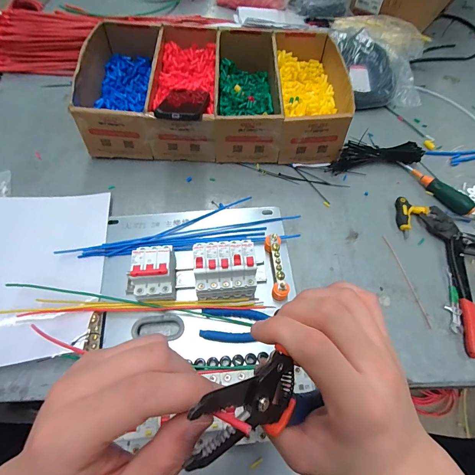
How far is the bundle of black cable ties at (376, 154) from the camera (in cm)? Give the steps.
Edge pixels: (330, 164), (425, 151)
Physical span: about 20.2 cm
Span in pixels = sqrt((425 - 330)^2 + (164 - 151)^2) = 96 px
Focal length: about 310 px
Distance = focal length * physical span / span in pixels = 310 * 20.2 / 96 = 65.2 cm
